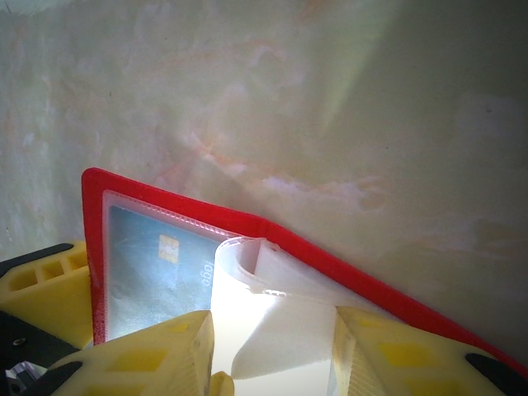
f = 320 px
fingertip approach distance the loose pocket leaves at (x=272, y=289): 1 cm
